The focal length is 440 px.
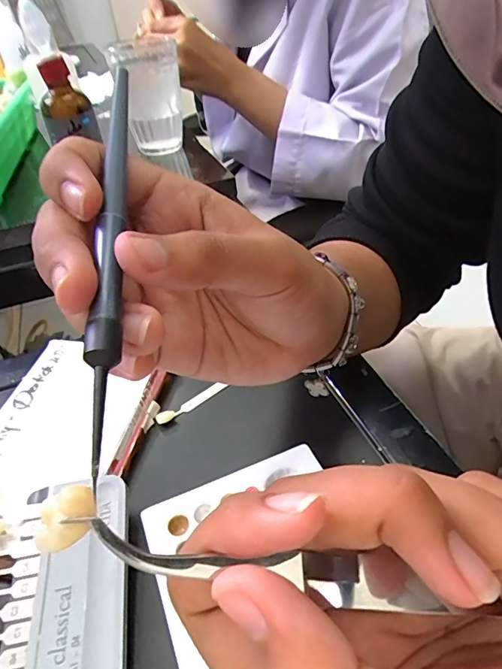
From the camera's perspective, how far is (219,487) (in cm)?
22.7

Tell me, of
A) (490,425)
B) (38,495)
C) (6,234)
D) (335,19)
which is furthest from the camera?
(335,19)

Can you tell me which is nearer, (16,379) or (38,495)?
(38,495)

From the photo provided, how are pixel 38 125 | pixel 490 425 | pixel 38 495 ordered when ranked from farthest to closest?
1. pixel 38 125
2. pixel 490 425
3. pixel 38 495

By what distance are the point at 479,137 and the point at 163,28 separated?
1.431 feet

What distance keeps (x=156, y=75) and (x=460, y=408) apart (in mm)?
421

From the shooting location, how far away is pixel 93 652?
0.572 feet

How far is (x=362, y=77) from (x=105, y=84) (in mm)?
467

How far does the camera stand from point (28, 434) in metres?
0.26

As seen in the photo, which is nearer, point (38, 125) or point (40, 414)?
point (40, 414)

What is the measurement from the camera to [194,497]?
22.2 centimetres

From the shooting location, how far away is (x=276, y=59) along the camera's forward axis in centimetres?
59.0

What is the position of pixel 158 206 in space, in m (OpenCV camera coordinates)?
(-0.032, -0.044, 0.153)

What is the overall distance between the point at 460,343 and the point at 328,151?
0.28 meters

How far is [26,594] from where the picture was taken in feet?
0.62

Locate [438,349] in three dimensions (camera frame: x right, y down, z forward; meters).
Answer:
(0.191, 0.015, 0.452)

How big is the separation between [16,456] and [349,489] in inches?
8.61

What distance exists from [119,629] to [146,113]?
41.1 centimetres

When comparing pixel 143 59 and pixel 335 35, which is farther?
pixel 335 35

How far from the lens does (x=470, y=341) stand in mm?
448

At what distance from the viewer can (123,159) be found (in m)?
0.14

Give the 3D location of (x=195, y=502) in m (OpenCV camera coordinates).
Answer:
(-0.028, 0.084, 0.220)

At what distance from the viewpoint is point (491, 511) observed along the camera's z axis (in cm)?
9.1
